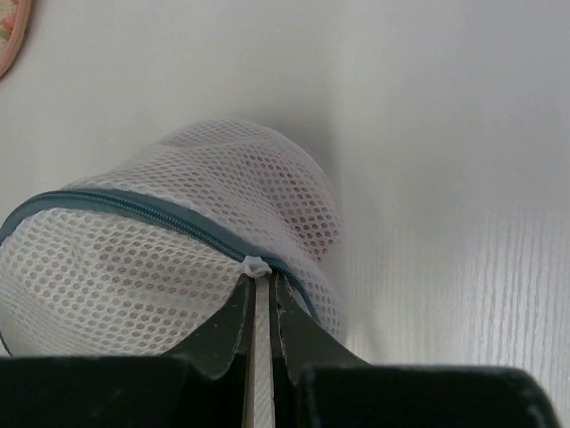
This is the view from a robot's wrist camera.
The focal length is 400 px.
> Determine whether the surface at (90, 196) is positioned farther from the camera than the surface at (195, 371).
yes
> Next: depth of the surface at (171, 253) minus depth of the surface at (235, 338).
about 0.064 m
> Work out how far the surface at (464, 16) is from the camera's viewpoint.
about 0.251 m
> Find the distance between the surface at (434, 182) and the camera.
about 0.254 m
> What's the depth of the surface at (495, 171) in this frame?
about 0.244 m
